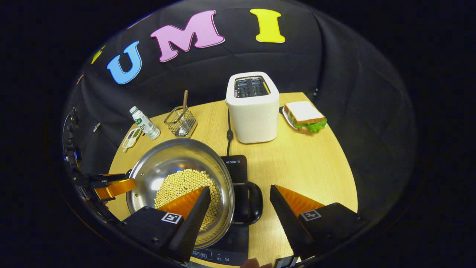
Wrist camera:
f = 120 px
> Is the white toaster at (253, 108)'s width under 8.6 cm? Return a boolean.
False
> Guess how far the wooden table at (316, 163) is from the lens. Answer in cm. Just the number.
26.3
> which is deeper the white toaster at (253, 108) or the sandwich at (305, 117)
sandwich
